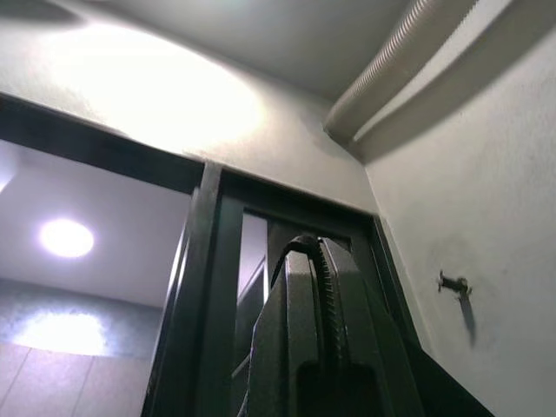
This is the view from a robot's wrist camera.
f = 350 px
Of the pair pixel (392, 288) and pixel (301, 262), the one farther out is pixel (392, 288).
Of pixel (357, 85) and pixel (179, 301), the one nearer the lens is pixel (179, 301).
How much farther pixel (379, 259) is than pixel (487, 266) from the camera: 26 centimeters.
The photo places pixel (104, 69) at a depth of 107 centimeters.
